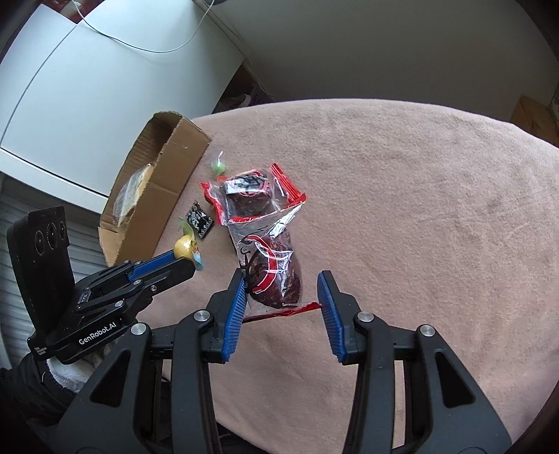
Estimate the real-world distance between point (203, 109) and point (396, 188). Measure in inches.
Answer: 23.0 in
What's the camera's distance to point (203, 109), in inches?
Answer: 21.4 in
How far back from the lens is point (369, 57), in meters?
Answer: 0.441 m
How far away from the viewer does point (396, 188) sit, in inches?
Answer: 6.5 in
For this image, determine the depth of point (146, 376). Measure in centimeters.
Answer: 4.6 cm
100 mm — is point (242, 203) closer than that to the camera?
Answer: no
